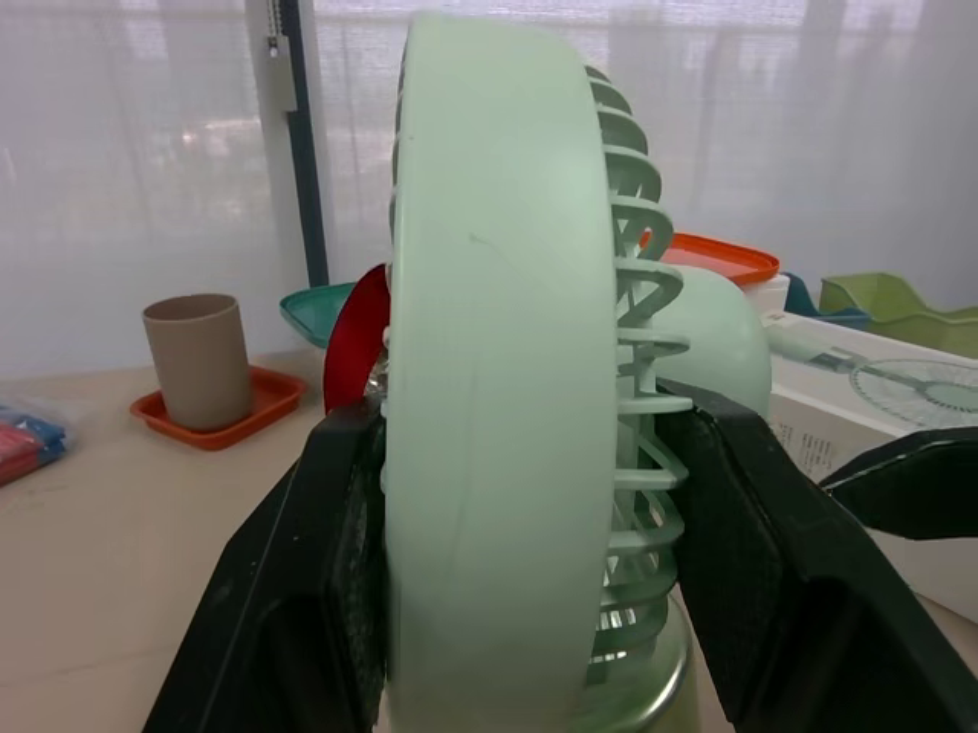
physical length of the brown cup near (194, 332)	11.7 cm
the brown cup near (194, 332) width across	6.6 cm
the brown cup near (194, 332) z distance from camera	45.3 cm
